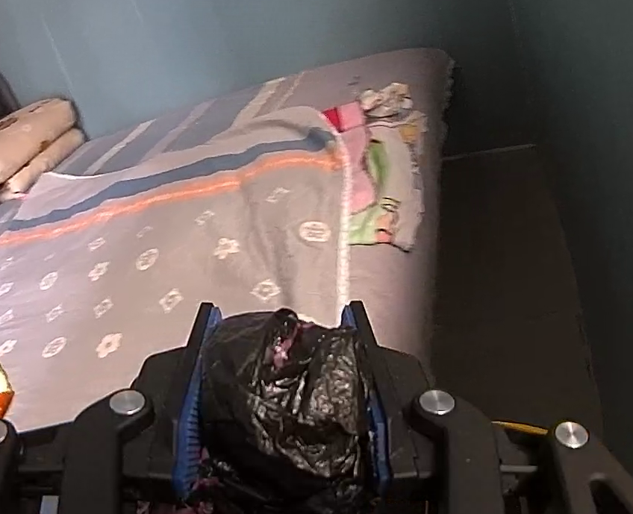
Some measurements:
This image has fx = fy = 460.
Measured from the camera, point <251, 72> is 174.9 centimeters away.
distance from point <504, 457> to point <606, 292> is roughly 83.4 centimeters
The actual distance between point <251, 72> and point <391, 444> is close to 186.5 centimeters.
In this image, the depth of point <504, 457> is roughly 7.7 centimeters.
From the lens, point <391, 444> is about 7.7 centimeters away.
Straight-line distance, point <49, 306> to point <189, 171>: 42.9 centimeters.
